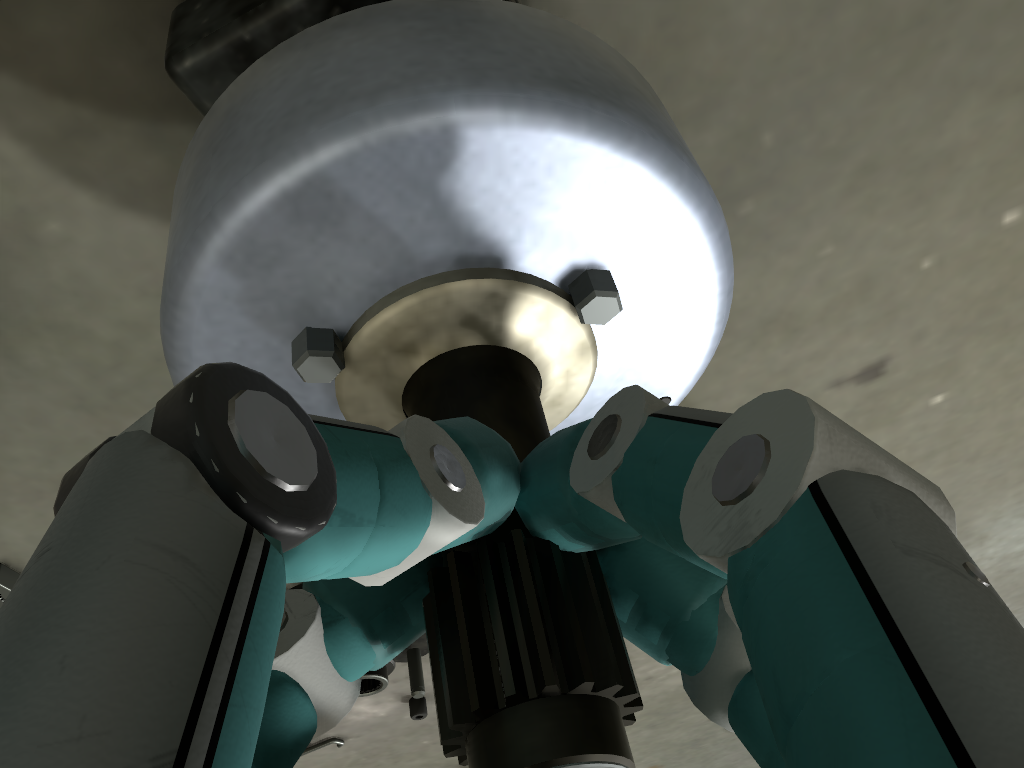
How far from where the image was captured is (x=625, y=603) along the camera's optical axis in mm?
131

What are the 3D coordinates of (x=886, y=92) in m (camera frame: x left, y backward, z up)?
(-0.107, -0.248, 0.083)

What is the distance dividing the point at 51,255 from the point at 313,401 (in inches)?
4.69

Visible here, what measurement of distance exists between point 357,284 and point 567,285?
0.124 feet

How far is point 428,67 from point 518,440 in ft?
0.200

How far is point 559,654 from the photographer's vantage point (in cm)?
11.8

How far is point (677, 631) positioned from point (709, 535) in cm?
5.4

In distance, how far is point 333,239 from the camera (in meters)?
0.144

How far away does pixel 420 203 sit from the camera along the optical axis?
0.141 m

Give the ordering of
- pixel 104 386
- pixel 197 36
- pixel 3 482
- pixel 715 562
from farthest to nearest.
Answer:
pixel 3 482
pixel 104 386
pixel 197 36
pixel 715 562

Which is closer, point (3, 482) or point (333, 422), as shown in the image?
point (333, 422)

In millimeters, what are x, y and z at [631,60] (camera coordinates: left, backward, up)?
(-31, -226, 84)

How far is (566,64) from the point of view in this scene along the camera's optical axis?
0.145 metres

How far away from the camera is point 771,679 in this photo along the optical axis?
0.062m

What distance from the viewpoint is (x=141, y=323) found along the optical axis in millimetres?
262

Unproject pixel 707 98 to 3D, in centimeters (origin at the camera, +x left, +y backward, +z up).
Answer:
(-5.4, -23.9, 7.9)

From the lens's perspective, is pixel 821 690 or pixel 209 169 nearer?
pixel 821 690

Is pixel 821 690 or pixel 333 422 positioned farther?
pixel 333 422

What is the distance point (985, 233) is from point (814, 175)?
0.079 meters

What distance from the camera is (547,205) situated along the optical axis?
0.481ft

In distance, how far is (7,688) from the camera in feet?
0.163

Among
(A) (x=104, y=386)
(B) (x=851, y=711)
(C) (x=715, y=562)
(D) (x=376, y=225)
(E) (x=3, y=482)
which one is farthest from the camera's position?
(E) (x=3, y=482)
